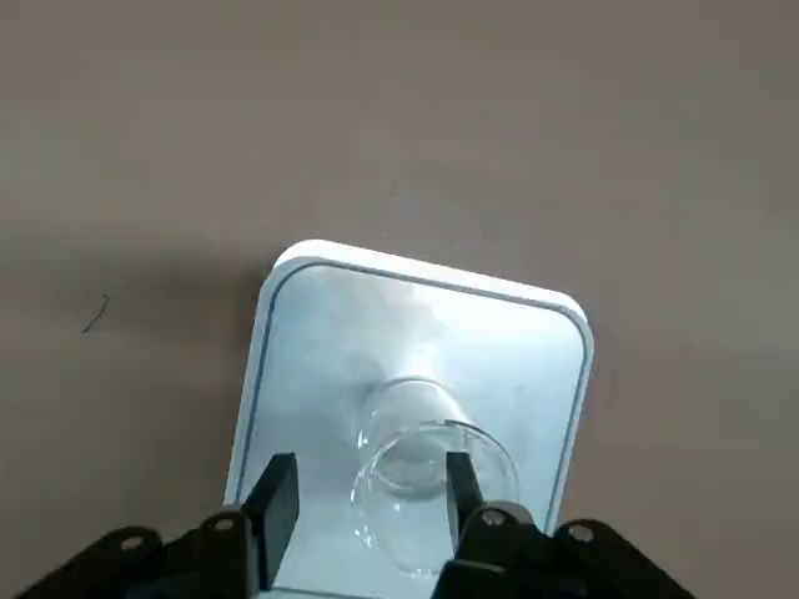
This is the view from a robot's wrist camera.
Query: Does the direction the gripper faces take it within 0.02 meters of the white electronic scale at (325,323)?
Result: No
Query: How far in front of the tool tip does the white electronic scale at (325,323) sit along the gripper's pointing direction, ignoring sideways offset, in meters? Round it. Just the number.
Result: 0.05
